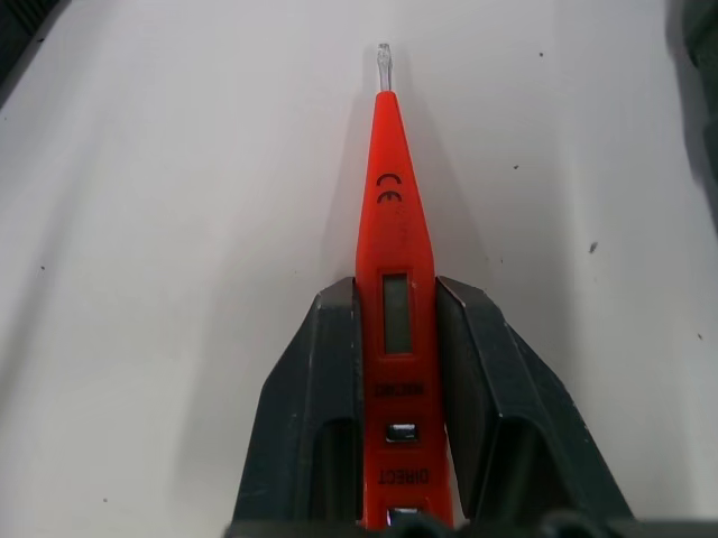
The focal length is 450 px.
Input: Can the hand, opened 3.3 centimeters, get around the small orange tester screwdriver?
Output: Yes.
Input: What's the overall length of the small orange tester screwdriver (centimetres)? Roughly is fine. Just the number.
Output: 9
